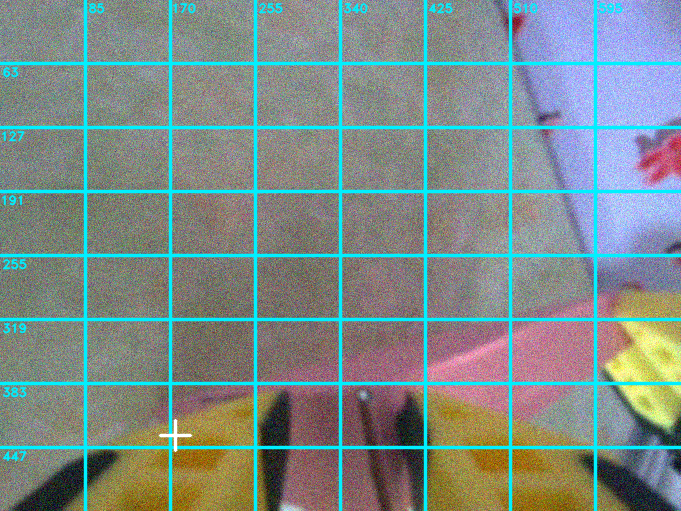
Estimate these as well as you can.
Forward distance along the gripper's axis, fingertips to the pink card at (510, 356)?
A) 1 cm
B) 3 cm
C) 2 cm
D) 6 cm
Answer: B
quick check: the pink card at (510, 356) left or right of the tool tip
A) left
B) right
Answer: B
